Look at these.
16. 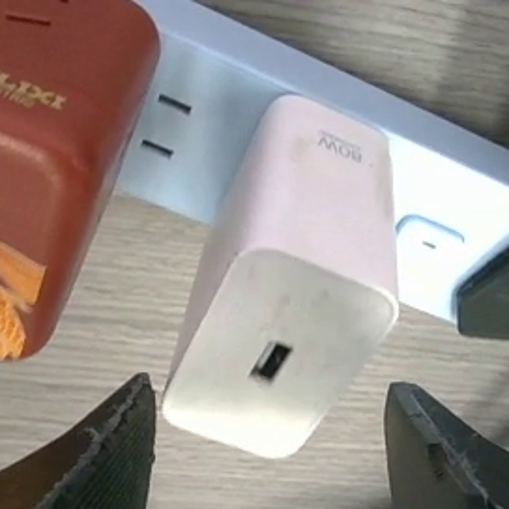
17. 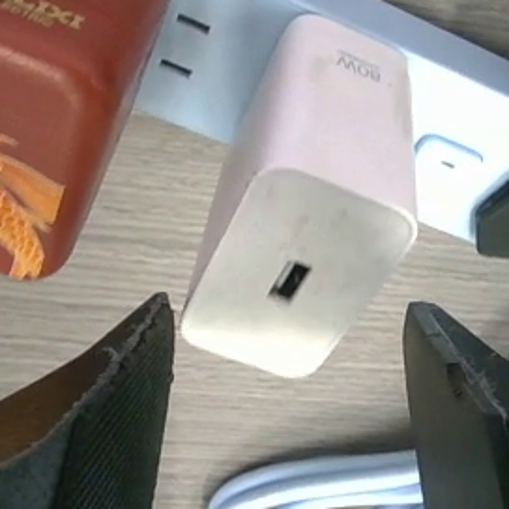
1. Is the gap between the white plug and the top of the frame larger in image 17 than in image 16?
no
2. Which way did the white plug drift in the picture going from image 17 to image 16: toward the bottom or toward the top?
toward the bottom
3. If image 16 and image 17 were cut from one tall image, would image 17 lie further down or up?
down
